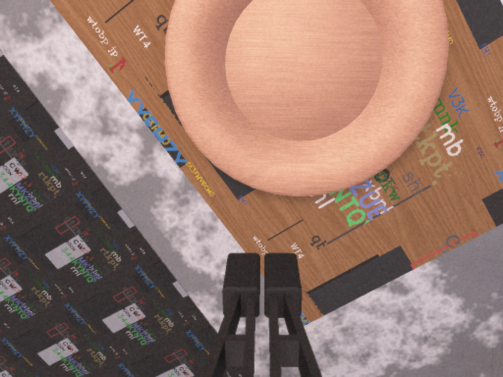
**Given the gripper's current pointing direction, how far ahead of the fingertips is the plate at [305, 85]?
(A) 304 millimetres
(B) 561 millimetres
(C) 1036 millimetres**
A

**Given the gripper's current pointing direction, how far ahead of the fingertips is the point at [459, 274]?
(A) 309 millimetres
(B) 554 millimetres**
A

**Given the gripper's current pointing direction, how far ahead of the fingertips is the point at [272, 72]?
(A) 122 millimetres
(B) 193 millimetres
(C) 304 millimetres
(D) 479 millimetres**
C

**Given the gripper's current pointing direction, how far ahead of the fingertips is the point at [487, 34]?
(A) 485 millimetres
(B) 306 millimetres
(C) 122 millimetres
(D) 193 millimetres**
B

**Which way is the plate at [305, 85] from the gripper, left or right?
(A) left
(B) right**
B

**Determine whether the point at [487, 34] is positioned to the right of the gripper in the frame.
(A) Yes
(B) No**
A

